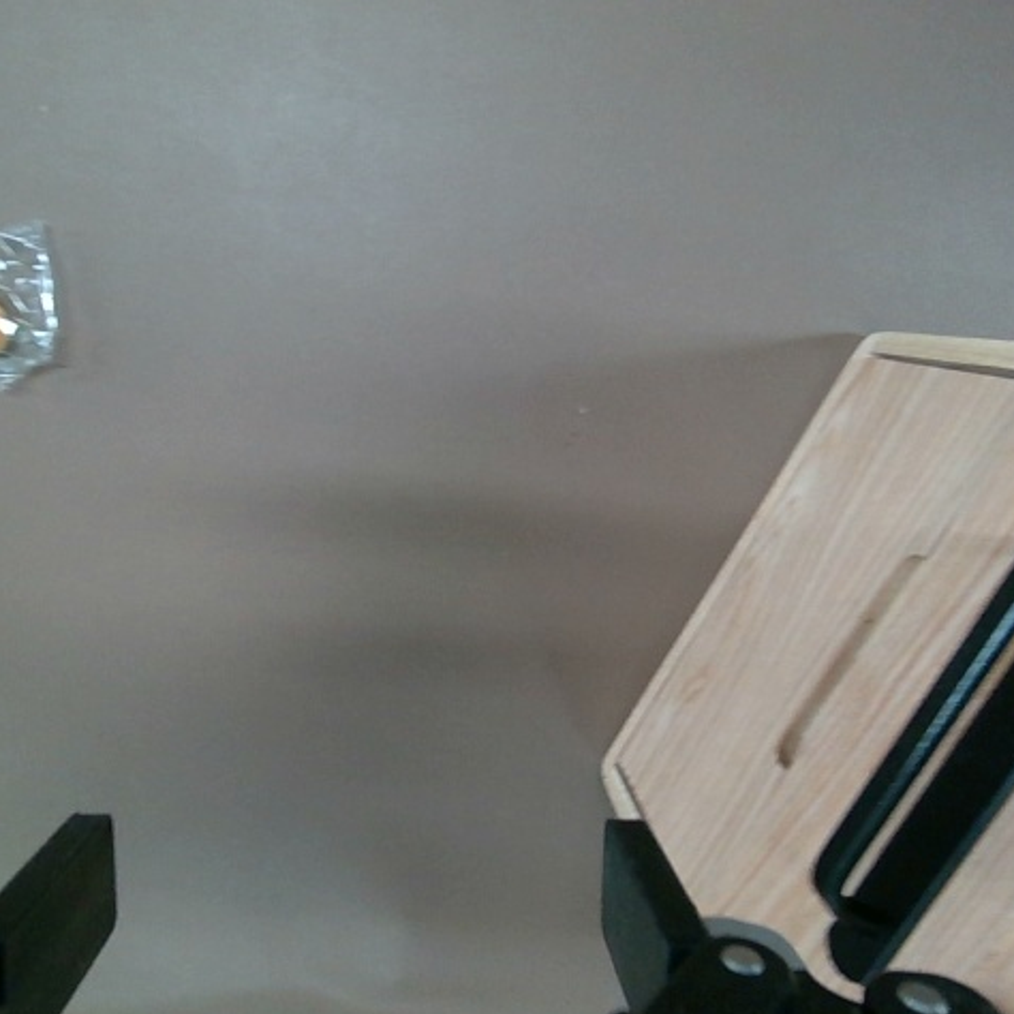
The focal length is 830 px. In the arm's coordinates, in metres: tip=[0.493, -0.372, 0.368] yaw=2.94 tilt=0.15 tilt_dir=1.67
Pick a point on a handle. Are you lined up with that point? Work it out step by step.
Handle: at (965, 758)
Where the gripper would land: (362, 425)
Gap right in the picture ≈ 0.220 m
Gap up in the picture ≈ -0.079 m
Picture right, in the arm's axes = (cos(yaw), sin(yaw)) = (cos(2.94), sin(2.94)) = (-0.980, 0.200)
Picture up, in the arm's axes = (-sin(yaw), cos(yaw)) = (-0.200, -0.980)
Move = gap right × picture right + gap up × picture up = 0.220 × (-0.980, 0.200) + (-0.079) × (-0.200, -0.980) = (-0.200, 0.121) m
Goal = tip + move = (0.493, -0.372) + (-0.200, 0.121) = (0.293, -0.251) m
Distance to move = √((-0.200)² + 0.121²) = 0.234 m
Lined up (within 0.02 m)? 0.234 ≥ 0.02, so no
